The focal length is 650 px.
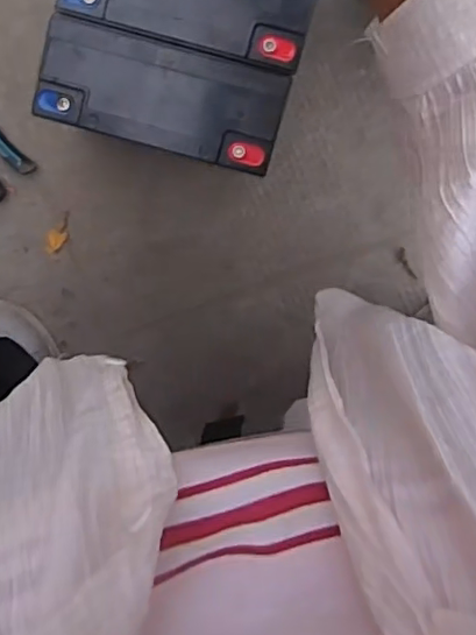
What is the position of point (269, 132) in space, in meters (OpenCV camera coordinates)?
(0.022, -0.136, 0.452)

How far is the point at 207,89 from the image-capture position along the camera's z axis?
0.430 metres

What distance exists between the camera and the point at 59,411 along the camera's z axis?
359 millimetres

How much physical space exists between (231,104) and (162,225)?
0.215 meters

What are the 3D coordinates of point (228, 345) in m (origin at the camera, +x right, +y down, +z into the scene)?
(-0.012, 0.020, 0.701)

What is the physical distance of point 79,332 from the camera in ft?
2.236

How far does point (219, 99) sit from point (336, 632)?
0.317 meters

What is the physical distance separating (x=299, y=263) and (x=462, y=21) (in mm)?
477

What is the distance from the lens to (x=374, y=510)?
25.3 cm

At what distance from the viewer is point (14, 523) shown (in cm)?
28.8

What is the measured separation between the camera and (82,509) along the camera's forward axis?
265 mm

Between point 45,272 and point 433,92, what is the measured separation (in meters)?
0.507

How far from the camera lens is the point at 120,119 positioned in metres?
0.440

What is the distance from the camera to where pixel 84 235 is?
0.646 meters

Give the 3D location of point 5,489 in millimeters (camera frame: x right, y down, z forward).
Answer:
(-105, 72, 310)

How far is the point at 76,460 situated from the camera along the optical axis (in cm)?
29.1
